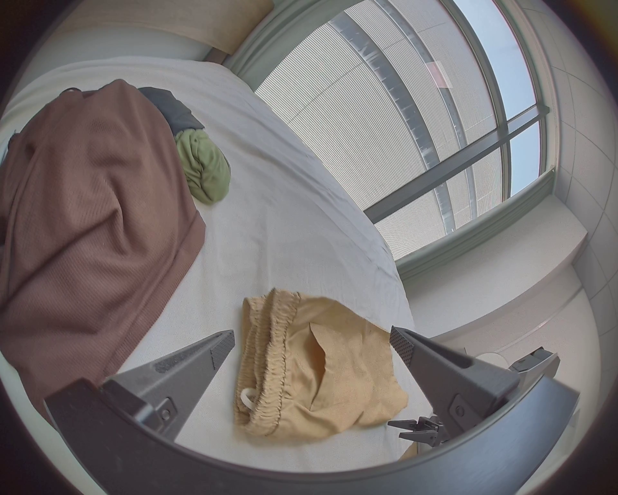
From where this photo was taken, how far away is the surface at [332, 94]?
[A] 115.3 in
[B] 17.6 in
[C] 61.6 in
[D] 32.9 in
[D] 32.9 in

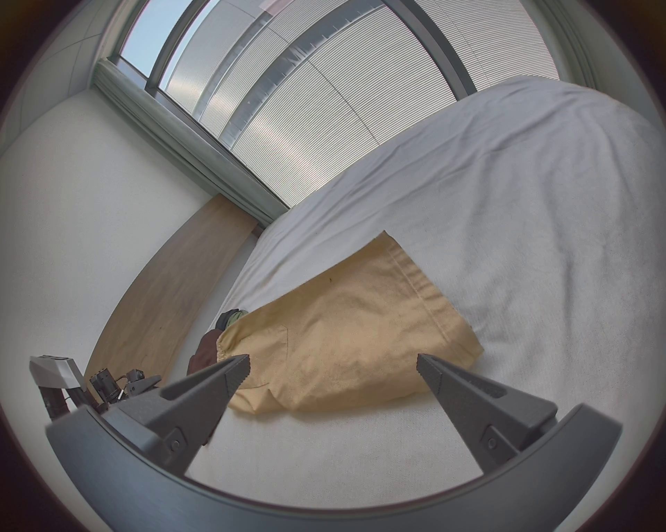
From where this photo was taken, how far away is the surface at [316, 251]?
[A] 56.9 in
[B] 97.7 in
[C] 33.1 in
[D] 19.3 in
[D] 19.3 in

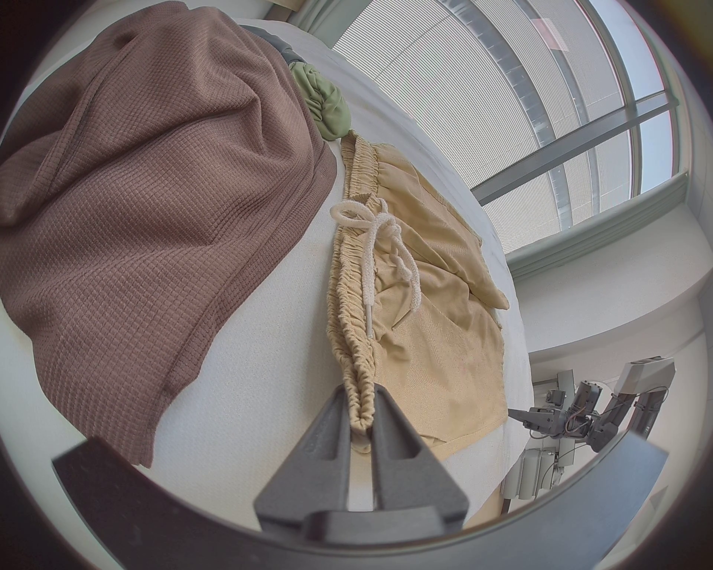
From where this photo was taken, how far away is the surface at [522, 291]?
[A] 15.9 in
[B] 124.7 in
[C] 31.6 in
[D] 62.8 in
[D] 62.8 in

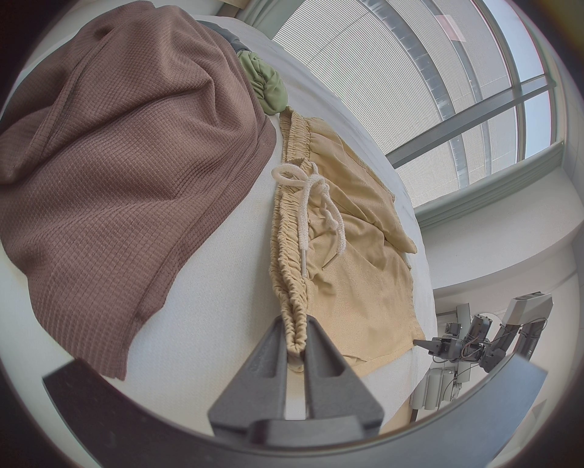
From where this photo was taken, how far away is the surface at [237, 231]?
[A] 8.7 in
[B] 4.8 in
[B] 4.8 in

